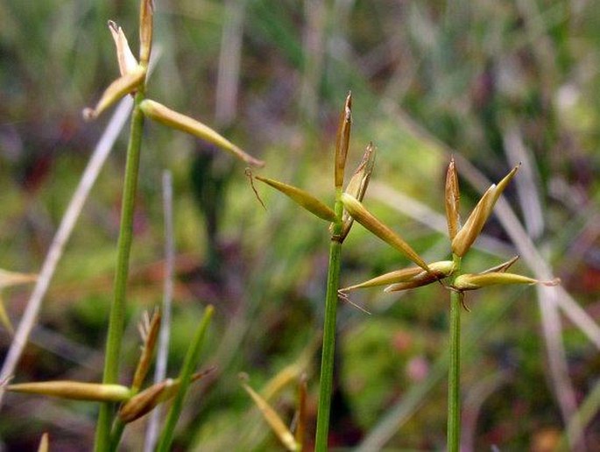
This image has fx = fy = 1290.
Tell me the distance from the viewpoint to the sedge plant located at <335, 250>. Reply in plain English.
=> The sedge plant located at <335, 250> lies at roughly 7.0 centimetres from the camera.
What's the camera depth reading for the pointed seed located at <194, 129>? Reply in plain English.
=> The depth of the pointed seed located at <194, 129> is 7.3 centimetres.
The green stem located at <184, 382> is how far from the camera? Reply in plain English.
=> From the lens, the green stem located at <184, 382> is about 7.7 centimetres away.
